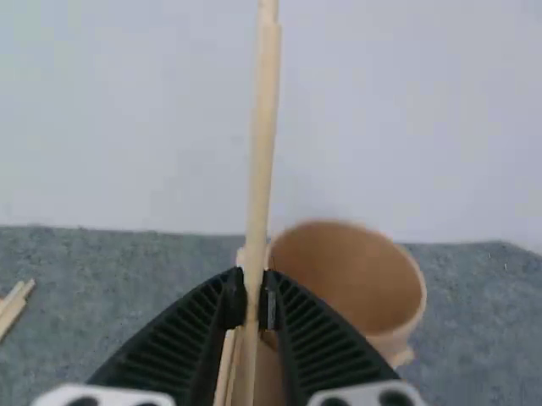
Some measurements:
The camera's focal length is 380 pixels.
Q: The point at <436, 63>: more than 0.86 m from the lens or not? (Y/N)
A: N
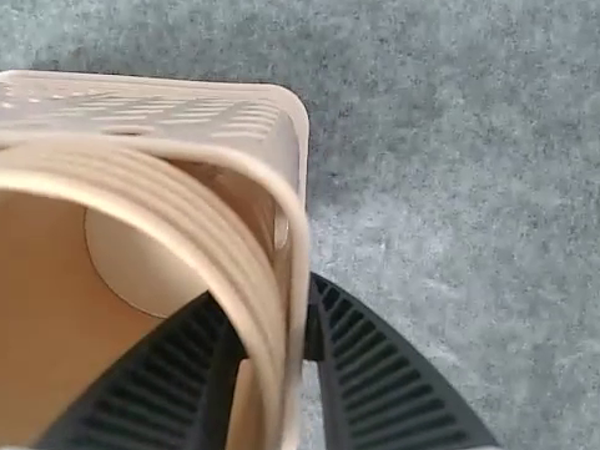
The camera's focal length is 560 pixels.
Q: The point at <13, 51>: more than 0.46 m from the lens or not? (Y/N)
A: N
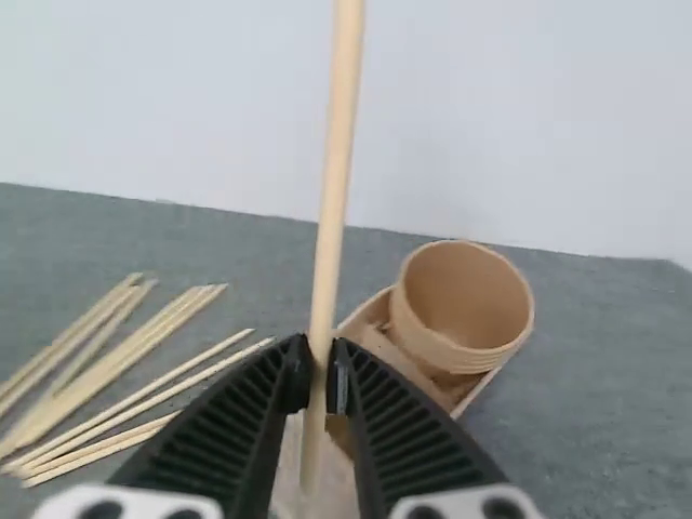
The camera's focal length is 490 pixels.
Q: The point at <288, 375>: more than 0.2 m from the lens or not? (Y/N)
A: N
